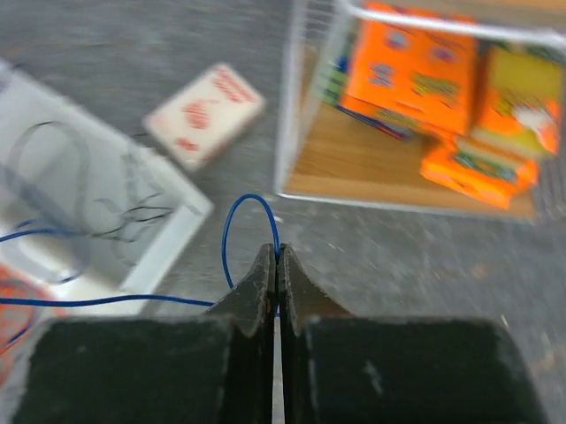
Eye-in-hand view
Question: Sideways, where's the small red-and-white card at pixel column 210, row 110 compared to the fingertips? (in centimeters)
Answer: 6.8 centimeters to the left

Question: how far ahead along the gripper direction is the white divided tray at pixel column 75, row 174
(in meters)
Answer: About 0.172 meters

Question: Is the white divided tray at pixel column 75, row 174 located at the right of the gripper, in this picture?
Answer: No

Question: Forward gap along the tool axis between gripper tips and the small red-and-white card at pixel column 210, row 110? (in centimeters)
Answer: About 23.1 centimeters

